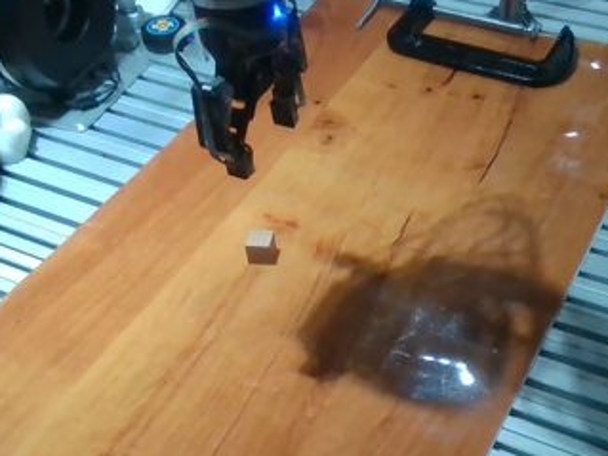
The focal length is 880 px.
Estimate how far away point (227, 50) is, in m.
0.73
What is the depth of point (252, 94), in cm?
76.9
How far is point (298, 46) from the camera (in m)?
0.82
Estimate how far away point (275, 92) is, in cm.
84.9
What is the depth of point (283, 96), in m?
0.85
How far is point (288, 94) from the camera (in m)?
0.84
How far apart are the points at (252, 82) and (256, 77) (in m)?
0.006
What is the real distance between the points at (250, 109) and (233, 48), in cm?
6.1
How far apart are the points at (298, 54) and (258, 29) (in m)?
0.11
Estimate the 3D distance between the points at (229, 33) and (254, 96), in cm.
6.7
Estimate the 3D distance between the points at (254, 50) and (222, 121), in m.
0.07
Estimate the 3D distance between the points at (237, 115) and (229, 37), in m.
0.07
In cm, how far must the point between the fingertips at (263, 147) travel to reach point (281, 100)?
5.0
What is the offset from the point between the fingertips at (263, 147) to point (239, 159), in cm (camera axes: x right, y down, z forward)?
-1.7, 2.0, -4.6
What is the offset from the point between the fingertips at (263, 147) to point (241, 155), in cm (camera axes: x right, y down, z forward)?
-1.4, 1.8, -5.1
